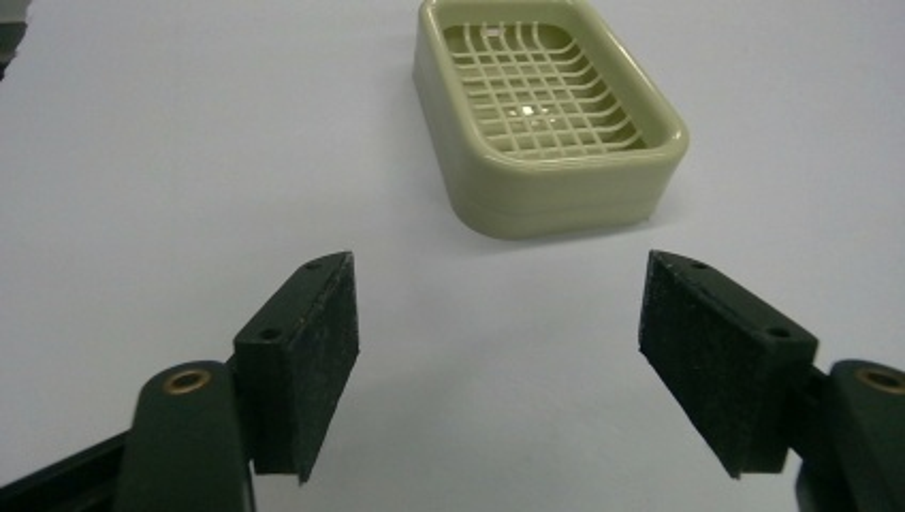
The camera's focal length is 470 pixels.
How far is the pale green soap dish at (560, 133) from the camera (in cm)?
18.3
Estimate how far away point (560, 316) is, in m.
0.155
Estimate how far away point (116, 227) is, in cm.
16.0
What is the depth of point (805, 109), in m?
0.241
